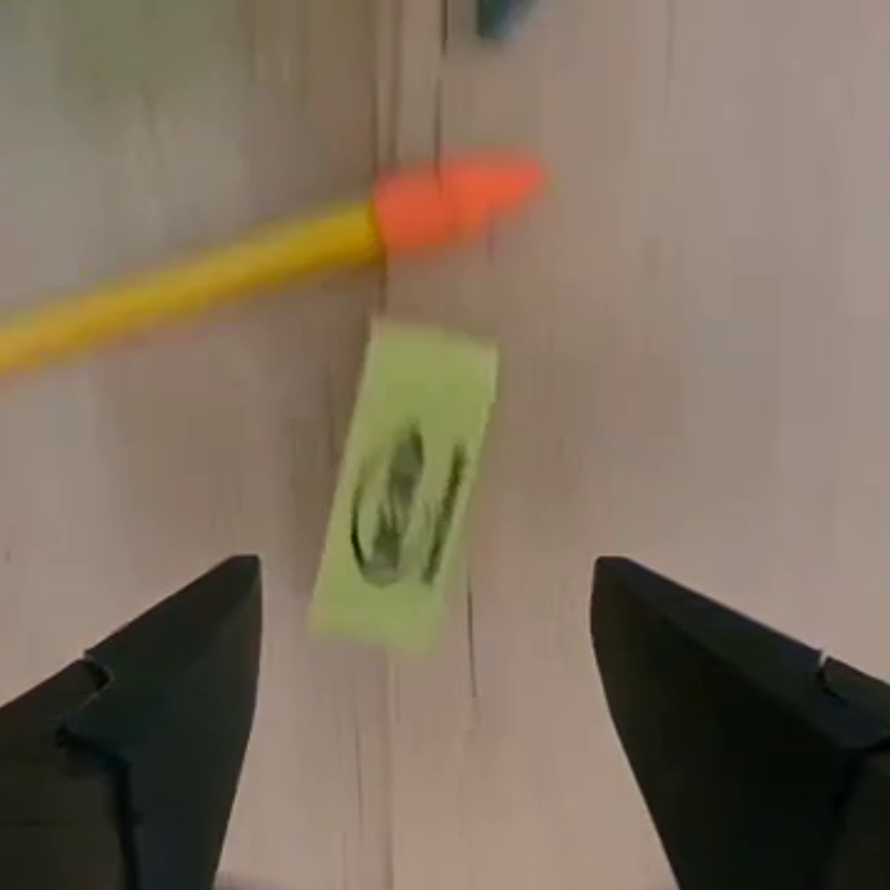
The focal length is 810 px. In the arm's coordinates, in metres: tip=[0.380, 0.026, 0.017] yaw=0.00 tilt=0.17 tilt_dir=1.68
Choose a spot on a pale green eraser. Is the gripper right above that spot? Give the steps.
Pale green eraser: at (406, 485)
Spot straight below the gripper: (426, 547)
Error right in the image ≈ -0.003 m
Error up in the image ≈ 0.010 m
Image right, in the arm's axes = (cos(yaw), sin(yaw)) = (cos(0.00), sin(0.00)) = (1.000, 0.000)
Image up, in the arm's axes = (-sin(yaw), cos(yaw)) = (0.000, 1.000)
Move = error right * image right + error up * image up = -0.003 * (1.000, 0.000) + 0.010 * (0.000, 1.000) = (-0.003, 0.010) m
New position = tip + move = (0.380, 0.026) + (-0.003, 0.010) = (0.377, 0.036) m
Distance to move = sqrt((-0.003)^2 + 0.010^2) = 0.010 m
Lined up (within 0.02 m)? 0.010 < 0.02, so yes
